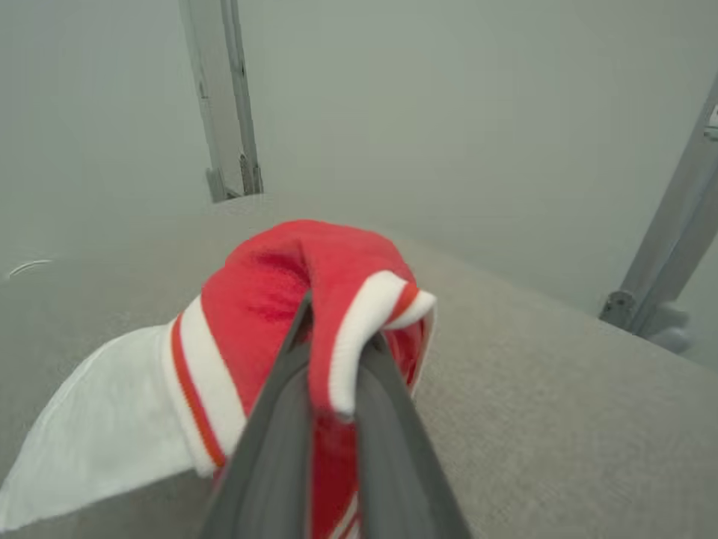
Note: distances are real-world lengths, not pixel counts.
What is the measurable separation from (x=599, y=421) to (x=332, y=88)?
752 mm

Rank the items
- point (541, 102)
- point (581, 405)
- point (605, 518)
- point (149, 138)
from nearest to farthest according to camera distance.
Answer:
point (605, 518), point (581, 405), point (541, 102), point (149, 138)

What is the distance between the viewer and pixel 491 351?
31.4 cm

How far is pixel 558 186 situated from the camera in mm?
586

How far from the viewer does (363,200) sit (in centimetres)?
85.6

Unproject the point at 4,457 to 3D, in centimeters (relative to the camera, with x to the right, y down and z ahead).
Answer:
(-23.8, 12.8, 21.7)

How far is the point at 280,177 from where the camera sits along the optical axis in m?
1.030

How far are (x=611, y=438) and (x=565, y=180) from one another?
42.9 cm

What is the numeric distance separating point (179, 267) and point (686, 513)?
453mm

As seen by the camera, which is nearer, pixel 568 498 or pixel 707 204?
pixel 568 498

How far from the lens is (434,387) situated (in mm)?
273

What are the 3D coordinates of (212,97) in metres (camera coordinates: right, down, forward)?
(-0.386, -0.455, 0.938)

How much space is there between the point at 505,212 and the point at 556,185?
0.090m

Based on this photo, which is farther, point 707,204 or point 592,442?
point 707,204

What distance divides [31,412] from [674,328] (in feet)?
2.526

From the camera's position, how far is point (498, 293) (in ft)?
1.300

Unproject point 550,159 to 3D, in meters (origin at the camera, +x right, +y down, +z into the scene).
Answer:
(0.283, -0.164, 0.578)

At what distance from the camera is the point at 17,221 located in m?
0.733

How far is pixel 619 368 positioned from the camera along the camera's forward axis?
1.025 feet

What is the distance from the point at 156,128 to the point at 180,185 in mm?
159

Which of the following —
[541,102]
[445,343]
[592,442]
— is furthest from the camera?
[541,102]

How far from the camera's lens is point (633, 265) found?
56.9cm

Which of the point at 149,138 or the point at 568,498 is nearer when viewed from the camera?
the point at 568,498
